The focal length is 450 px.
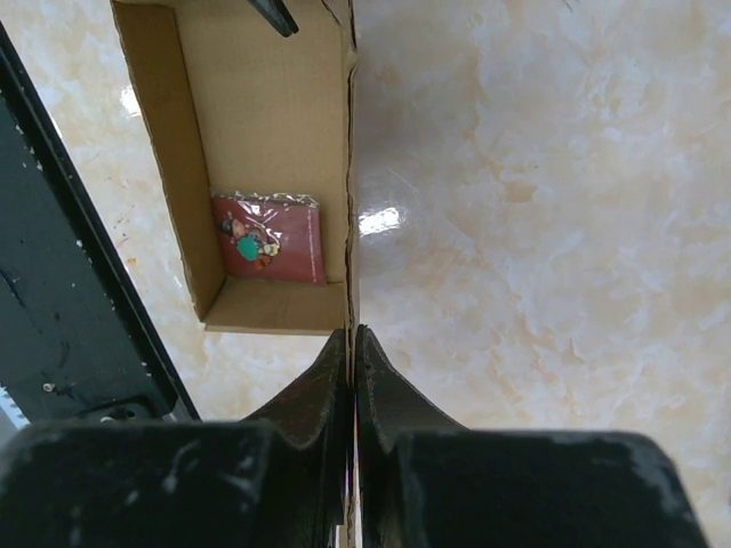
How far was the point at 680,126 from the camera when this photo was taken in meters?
0.28

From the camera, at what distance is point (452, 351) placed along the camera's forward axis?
1.129 ft

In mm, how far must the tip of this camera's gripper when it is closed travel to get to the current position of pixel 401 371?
212

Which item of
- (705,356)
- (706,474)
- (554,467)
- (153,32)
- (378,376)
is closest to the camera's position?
(554,467)

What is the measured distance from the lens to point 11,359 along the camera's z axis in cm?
33.6

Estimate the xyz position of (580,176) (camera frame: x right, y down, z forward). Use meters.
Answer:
(0.141, -0.066, 0.291)

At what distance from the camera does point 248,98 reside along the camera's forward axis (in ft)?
0.84

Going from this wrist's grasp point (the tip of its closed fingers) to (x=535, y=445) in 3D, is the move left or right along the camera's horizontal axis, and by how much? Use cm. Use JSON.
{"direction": "right", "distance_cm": 1.6}

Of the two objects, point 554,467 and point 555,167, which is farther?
point 555,167

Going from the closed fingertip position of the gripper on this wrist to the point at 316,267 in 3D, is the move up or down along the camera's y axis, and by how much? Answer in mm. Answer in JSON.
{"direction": "up", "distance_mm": 27}

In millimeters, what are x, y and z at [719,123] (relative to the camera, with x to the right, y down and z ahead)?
(222, -97, 278)

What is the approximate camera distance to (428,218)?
0.991ft

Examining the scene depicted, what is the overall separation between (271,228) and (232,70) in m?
0.09

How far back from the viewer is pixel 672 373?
0.35 meters

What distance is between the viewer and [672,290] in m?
0.33

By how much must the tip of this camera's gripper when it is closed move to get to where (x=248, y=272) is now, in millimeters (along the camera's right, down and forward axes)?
(-75, -24, 154)

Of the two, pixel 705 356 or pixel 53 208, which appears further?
pixel 705 356

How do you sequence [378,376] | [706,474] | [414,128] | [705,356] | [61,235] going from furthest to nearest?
[706,474]
[705,356]
[61,235]
[414,128]
[378,376]

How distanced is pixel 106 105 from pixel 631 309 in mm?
384

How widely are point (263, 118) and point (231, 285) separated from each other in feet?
0.36

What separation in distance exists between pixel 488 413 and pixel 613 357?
0.11 metres

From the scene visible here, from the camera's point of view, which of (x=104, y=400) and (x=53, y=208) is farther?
(x=104, y=400)

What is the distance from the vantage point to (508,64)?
0.26 metres

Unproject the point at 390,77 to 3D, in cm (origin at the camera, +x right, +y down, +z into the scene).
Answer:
(1.5, -12.0, 26.7)

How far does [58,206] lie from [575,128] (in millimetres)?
339

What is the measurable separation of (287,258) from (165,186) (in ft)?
0.28

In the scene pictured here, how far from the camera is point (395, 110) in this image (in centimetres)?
27.4
